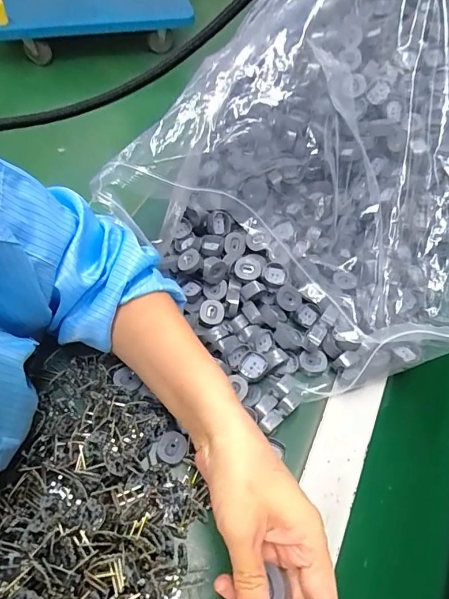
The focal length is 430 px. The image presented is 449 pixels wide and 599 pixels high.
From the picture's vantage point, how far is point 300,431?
41.0 centimetres

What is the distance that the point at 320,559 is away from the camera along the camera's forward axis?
0.25 m

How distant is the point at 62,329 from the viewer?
0.36 m

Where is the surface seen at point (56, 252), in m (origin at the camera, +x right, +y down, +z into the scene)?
(-0.129, -0.036, 0.326)

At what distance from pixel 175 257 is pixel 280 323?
0.14 meters

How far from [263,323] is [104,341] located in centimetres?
16.0

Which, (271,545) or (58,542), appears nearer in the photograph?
(271,545)

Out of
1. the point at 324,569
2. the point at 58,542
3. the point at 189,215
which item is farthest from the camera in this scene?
the point at 189,215

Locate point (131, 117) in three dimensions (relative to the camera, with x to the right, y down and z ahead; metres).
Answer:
(-0.292, -0.568, 1.339)

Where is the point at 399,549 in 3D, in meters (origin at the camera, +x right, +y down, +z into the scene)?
(0.154, 0.220, 0.374)

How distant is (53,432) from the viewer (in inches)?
14.56

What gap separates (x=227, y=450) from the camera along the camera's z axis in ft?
0.89

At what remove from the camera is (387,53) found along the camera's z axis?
508 millimetres

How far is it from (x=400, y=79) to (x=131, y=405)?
46.5 centimetres

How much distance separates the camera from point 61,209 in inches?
13.24

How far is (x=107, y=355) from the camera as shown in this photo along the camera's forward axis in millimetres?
408

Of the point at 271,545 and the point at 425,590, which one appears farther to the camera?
the point at 425,590

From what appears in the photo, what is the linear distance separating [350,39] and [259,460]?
0.47 metres

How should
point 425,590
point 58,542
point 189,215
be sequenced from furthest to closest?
point 189,215
point 425,590
point 58,542

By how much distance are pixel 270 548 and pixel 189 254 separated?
0.28 metres

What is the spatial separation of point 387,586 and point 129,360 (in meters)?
0.29

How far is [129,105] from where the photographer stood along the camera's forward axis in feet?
4.34

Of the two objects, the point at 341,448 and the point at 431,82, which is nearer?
the point at 341,448
